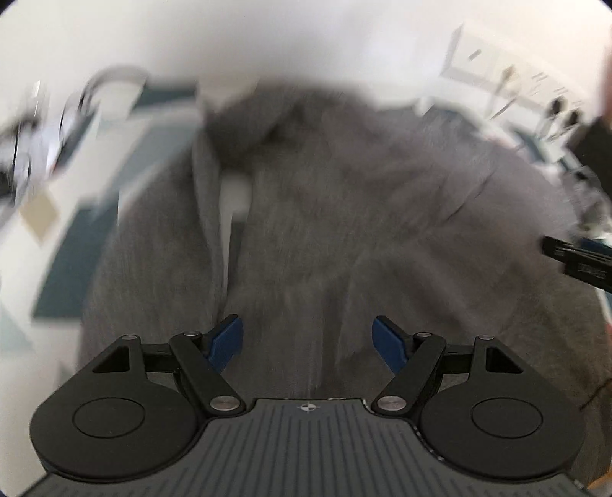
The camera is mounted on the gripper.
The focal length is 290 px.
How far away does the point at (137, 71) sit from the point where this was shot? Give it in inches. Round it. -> I'd estimate 12 inches.
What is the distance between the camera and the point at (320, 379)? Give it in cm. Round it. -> The point at (320, 379) sits about 15 centimetres away.
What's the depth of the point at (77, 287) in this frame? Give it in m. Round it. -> The camera is 0.17 metres from the point at (77, 287).
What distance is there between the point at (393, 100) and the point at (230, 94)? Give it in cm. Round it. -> roughly 24 centimetres
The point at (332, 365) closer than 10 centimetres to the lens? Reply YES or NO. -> NO
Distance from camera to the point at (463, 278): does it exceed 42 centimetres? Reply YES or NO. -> NO
